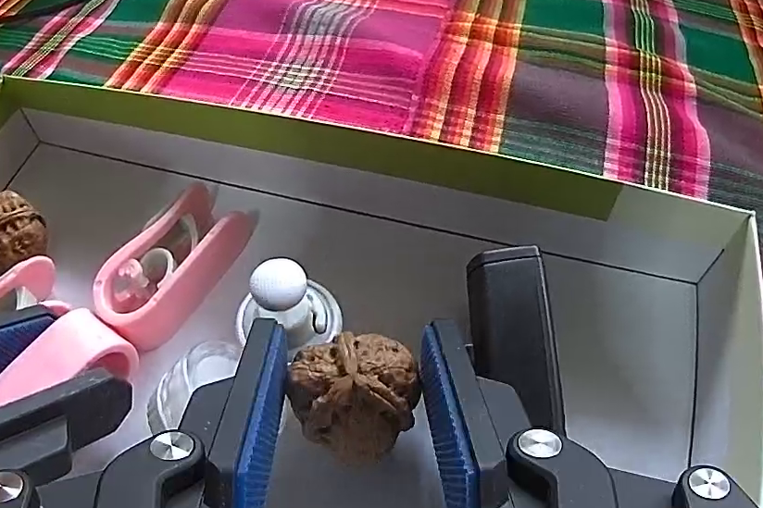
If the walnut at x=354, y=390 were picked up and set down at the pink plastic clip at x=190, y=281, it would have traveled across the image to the left.
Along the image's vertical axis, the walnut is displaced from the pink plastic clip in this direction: down.
